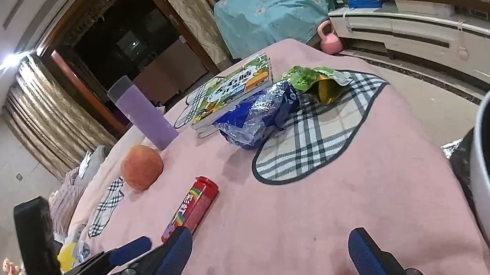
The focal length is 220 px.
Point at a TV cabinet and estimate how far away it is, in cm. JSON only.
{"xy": [424, 28], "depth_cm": 64.9}
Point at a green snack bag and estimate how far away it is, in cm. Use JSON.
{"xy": [314, 82], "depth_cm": 22.6}
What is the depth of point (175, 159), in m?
0.39
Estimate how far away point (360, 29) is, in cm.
107.1
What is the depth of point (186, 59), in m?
3.12
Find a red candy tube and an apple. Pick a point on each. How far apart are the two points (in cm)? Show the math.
Red candy tube: pixel (192, 209), depth ≈ 22.6 cm
Apple: pixel (141, 167), depth ≈ 36.7 cm
Difference across the image ≈ 16.7 cm
Depth difference = 36.7 - 22.6 = 14.1 cm
Total distance = √(difference across the image² + depth difference²) = √(16.7² + 14.1²) = 21.9 cm
